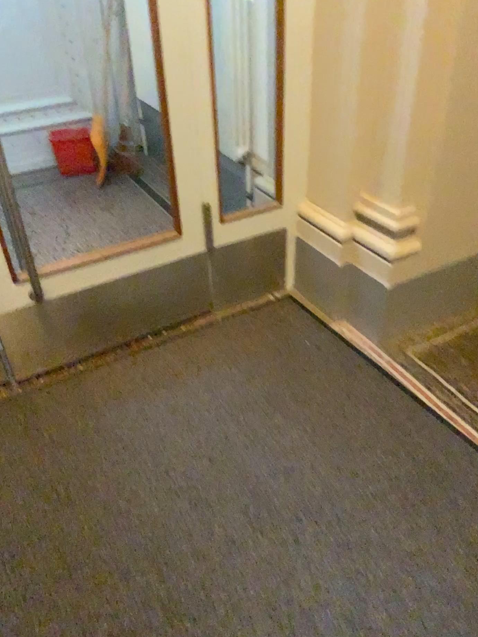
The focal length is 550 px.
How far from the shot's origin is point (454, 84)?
1793mm

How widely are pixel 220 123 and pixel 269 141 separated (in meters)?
0.26

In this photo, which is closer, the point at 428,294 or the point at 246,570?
the point at 246,570

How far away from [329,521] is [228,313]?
3.40 ft

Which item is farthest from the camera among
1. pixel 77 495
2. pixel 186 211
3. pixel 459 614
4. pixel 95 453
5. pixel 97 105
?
pixel 97 105

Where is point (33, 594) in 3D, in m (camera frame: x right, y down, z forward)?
(-0.53, 0.71, 1.42)

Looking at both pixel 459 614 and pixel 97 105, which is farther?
pixel 97 105

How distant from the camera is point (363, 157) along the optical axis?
78.7 inches

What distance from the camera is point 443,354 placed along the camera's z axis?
7.04ft

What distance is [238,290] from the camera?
2.43m

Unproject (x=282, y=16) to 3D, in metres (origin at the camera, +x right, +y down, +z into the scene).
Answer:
(0.16, -1.07, 1.96)

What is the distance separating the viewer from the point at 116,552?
1.51 metres

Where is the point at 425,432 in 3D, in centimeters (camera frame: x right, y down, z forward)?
(61, 38, 182)

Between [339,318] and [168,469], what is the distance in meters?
0.99

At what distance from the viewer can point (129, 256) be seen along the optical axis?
208 centimetres

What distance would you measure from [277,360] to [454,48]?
1204mm

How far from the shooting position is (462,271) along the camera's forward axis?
221 centimetres

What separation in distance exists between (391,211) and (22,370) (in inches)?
58.1

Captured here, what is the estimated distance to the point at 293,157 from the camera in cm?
220

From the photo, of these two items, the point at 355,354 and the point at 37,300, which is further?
the point at 355,354

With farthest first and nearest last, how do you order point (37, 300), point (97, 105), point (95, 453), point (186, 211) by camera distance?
point (97, 105) > point (186, 211) > point (37, 300) > point (95, 453)

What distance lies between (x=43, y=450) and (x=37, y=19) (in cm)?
300

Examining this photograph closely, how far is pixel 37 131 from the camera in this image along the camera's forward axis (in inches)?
149
